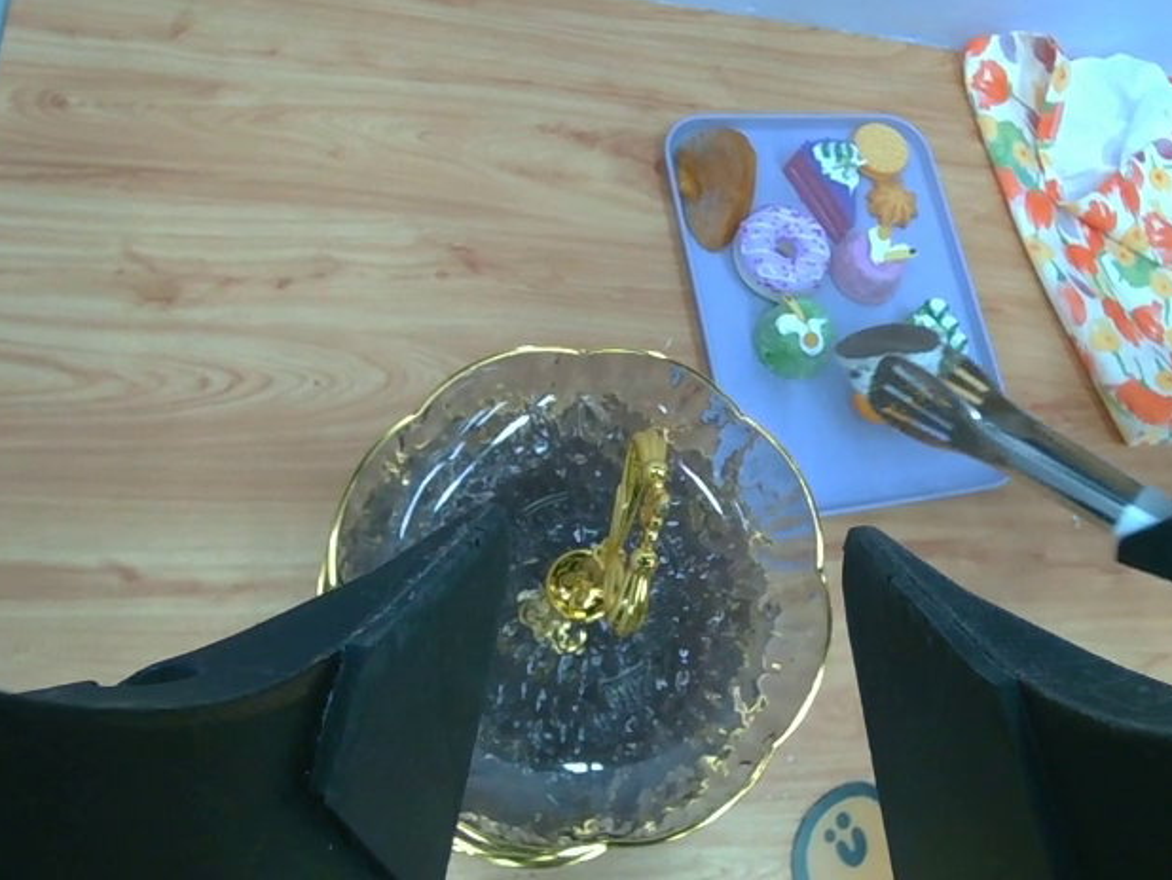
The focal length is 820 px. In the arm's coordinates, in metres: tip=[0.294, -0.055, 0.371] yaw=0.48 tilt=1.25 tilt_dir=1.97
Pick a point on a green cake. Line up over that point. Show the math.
Green cake: pixel (795, 334)
Spot straight below the gripper: (588, 623)
Error right in the picture ≈ 0.150 m
Error up in the picture ≈ 0.219 m
Picture right, in the arm's axes = (cos(yaw), sin(yaw)) = (cos(0.48), sin(0.48)) = (0.887, 0.462)
Picture up, in the arm's axes = (-sin(yaw), cos(yaw)) = (-0.462, 0.887)
Move = error right × picture right + error up × picture up = 0.150 × (0.887, 0.462) + 0.219 × (-0.462, 0.887) = (0.032, 0.264) m
New position = tip + move = (0.294, -0.055) + (0.032, 0.264) = (0.326, 0.209) m
Length of the move = √(0.032² + 0.264²) = 0.266 m
Lined up before moving (within 0.02 m)? 0.266 ≥ 0.02, so no
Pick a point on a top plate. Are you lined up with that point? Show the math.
Top plate: pixel (873, 471)
Spot straight below the gripper: (588, 623)
Error right in the picture ≈ 0.219 m
Error up in the picture ≈ 0.144 m
Picture right, in the arm's axes = (cos(yaw), sin(yaw)) = (cos(0.48), sin(0.48)) = (0.887, 0.462)
Picture up, in the arm's axes = (-sin(yaw), cos(yaw)) = (-0.462, 0.887)
Move = error right × picture right + error up × picture up = 0.219 × (0.887, 0.462) + 0.144 × (-0.462, 0.887) = (0.128, 0.229) m
New position = tip + move = (0.294, -0.055) + (0.128, 0.229) = (0.422, 0.174) m
Length of the move = √(0.128² + 0.229²) = 0.262 m
Lined up (within 0.02 m)? 0.262 ≥ 0.02, so no
